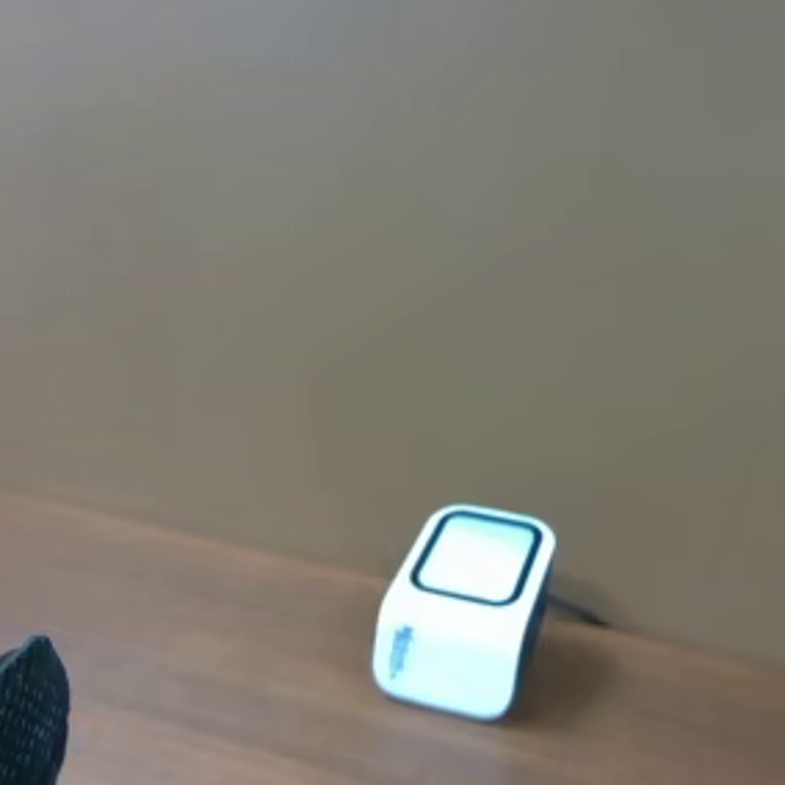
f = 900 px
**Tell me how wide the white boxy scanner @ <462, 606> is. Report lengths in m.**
Approx. 0.094 meters.

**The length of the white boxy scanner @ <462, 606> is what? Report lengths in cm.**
Approx. 13.3 centimeters.

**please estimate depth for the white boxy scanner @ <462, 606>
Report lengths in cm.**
Approx. 53.4 centimeters.

